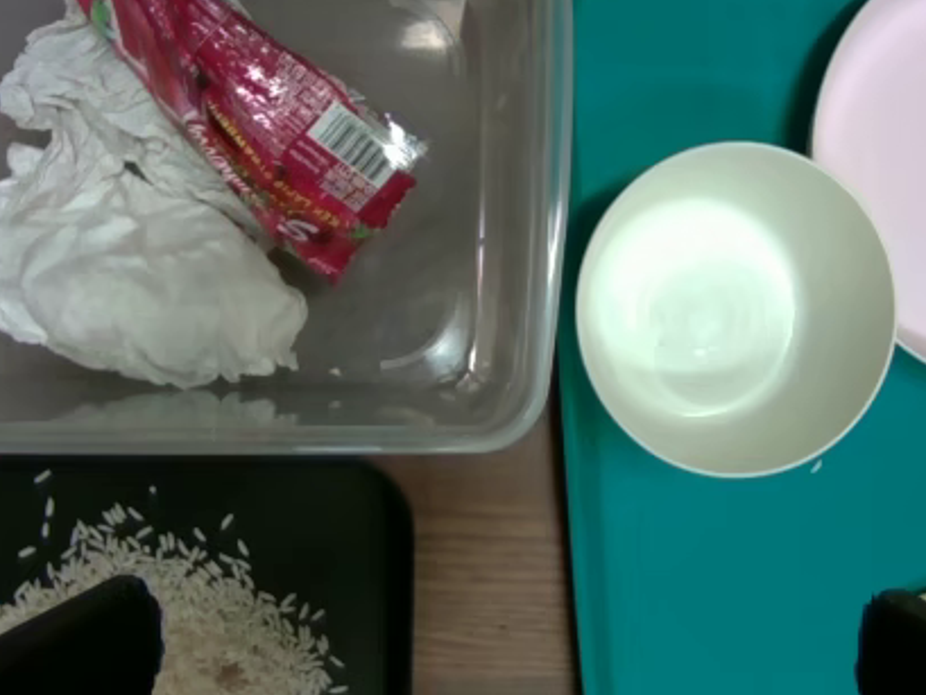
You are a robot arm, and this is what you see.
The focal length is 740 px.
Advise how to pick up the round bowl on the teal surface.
Pinch the bowl gently by its rim and keep it level as you lift.

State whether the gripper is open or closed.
It is open.

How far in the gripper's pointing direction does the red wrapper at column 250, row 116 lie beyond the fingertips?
185 millimetres

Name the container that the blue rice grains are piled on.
The rice is white, not blue; it's on a black tray.

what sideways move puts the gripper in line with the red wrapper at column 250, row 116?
87 millimetres to the left

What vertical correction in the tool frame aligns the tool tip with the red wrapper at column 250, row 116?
37 millimetres up

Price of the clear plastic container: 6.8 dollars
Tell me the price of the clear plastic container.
The clear plastic container costs 6.8 dollars.

